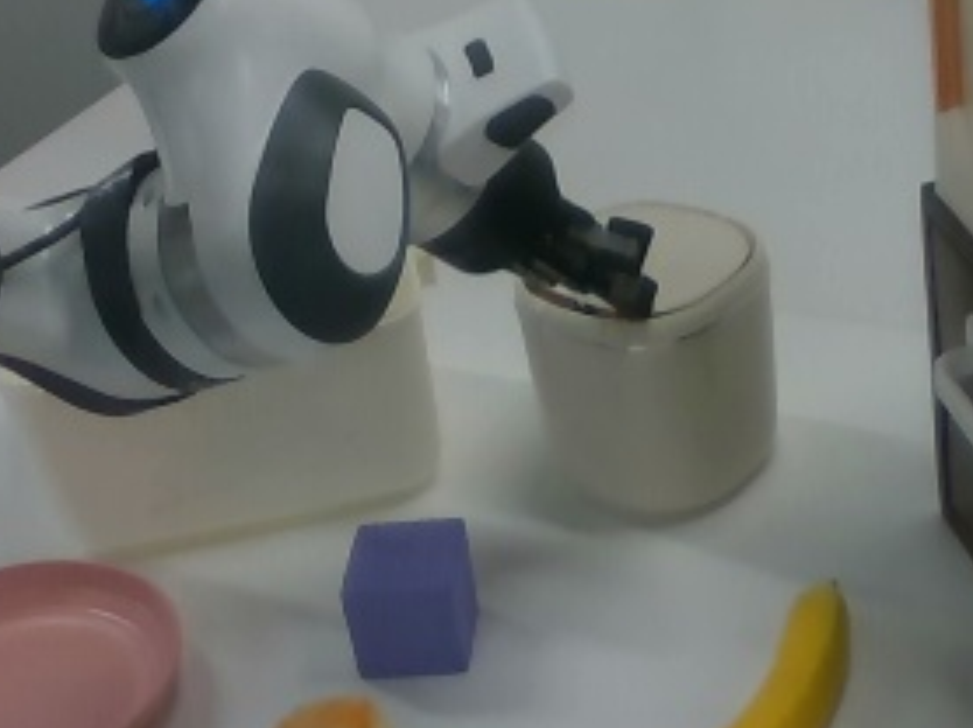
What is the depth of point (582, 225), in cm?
103.2
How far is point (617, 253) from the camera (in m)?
1.034
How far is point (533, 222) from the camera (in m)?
1.008
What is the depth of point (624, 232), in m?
1.046
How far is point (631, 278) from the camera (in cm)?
104.1
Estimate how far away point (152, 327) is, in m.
0.869
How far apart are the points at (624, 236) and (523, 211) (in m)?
0.058
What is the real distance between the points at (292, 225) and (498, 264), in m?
0.192
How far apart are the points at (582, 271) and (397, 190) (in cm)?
20.9
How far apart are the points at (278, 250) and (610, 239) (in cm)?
23.7
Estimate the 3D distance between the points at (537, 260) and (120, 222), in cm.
23.8
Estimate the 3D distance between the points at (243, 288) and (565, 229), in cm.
22.4
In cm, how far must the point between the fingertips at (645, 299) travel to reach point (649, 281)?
2.2
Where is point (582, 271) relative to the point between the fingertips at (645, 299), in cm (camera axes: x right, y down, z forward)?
-3.3, -1.1, -6.1
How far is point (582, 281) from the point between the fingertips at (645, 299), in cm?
7.4
